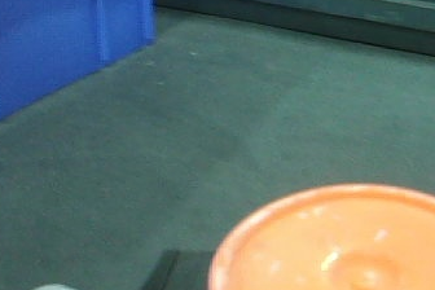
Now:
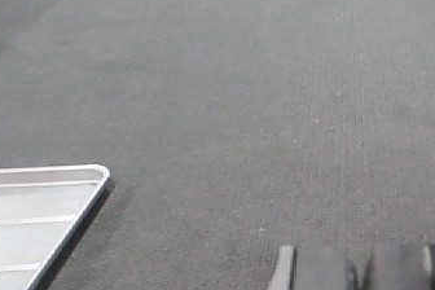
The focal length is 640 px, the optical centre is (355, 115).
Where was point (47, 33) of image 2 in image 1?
[275, 136]
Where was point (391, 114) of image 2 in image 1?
out of view
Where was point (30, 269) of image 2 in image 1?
out of view
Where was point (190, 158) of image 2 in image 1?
out of view
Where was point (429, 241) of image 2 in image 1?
out of view
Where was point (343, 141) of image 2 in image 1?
out of view
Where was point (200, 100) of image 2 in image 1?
hidden
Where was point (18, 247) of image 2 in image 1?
out of view
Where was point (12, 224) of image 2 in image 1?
out of view
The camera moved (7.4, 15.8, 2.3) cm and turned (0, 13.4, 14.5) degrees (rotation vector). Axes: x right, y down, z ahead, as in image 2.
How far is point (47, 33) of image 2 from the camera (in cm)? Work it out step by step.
Match in image 1: (275, 136)
Lens distortion: small
Without the rotation = (275, 136) rotated by (0, -13.4, -14.5) degrees = (126, 177)
Shift in y = 177 - 33 = 144 px
Pixels from centre = 177 - 115 = 62 px
Depth = (focal length * move down - pixels from centre * move ahead) / shift = (640 * 15.8 - 62 * 2.3) / 144 = (10112 - 142.6) / 144 = 9969.4 / 144 = 69.2 cm
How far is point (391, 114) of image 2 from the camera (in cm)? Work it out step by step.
Match in image 1: out of view, so can't triangulate
Depth: about 47.5 cm
